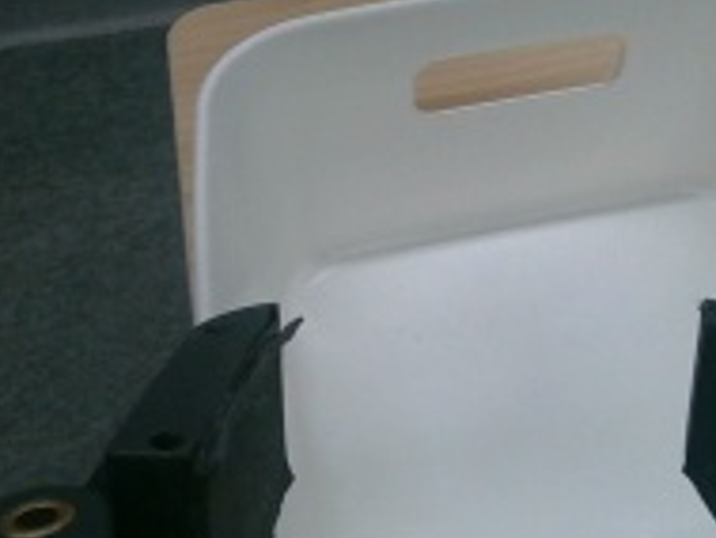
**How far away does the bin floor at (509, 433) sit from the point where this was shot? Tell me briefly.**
I'd estimate 257 mm.

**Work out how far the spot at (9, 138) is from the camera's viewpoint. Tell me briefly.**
The depth is 1332 mm.

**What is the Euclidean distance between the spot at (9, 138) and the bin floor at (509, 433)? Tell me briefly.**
roughly 1254 mm

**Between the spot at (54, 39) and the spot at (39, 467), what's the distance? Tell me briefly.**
Just about 853 mm.

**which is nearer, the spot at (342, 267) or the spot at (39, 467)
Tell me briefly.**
It's the spot at (342, 267).

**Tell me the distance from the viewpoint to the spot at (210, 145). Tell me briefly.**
213 mm, roughly.

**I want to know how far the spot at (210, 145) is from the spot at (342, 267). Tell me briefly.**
roughly 104 mm

